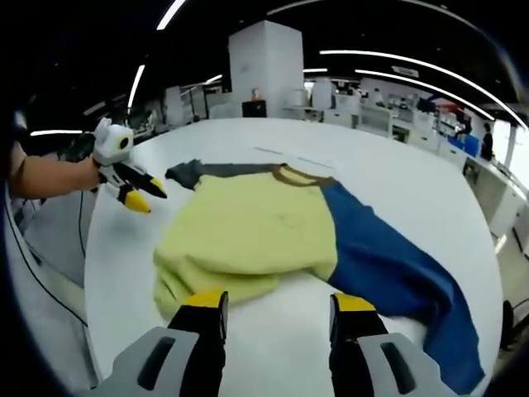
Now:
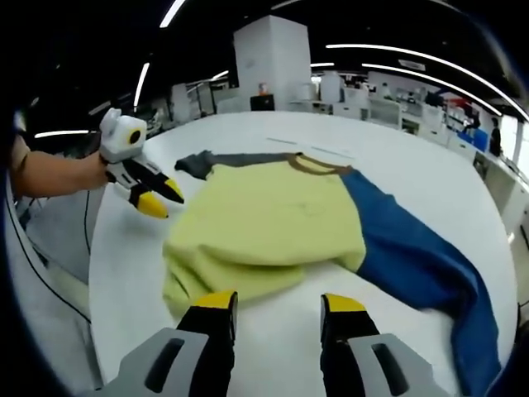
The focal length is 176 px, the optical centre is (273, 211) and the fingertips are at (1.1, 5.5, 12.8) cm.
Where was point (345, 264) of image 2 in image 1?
[316, 273]
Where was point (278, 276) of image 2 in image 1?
[253, 284]
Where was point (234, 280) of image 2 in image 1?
[215, 287]
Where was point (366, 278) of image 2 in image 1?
[337, 286]
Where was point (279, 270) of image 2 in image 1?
[255, 279]
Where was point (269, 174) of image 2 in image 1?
[253, 186]
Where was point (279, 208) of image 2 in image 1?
[260, 220]
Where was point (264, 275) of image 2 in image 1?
[241, 282]
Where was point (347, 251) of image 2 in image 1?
[320, 261]
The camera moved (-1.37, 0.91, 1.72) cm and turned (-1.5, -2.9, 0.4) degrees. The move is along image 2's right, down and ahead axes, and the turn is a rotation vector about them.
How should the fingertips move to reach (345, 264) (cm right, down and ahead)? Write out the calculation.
Same point in image 1: (316, 273)
Lens distortion: too large to triangulate
Estimated depth: about 15.3 cm
Right of the camera: about 6.9 cm
Down from the camera: about 5.1 cm
From the fingertips = (right, down, depth) - fingertips = (6.9, 5.1, 15.3) - (1.1, 5.5, 12.8) = (5.8, -0.4, 2.5) cm
If I closed now, would that point be between the fingertips? no
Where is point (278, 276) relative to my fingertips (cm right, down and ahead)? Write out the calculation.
Same point in image 1: (253, 284)
Lens distortion: too large to triangulate
Estimated depth: about 14.5 cm
Right of the camera: about 0.5 cm
Down from the camera: about 5.7 cm
From the fingertips = (right, down, depth) - fingertips = (0.5, 5.7, 14.5) - (1.1, 5.5, 12.8) = (-0.6, 0.2, 1.7) cm
If I closed now, would that point be between the fingertips? no
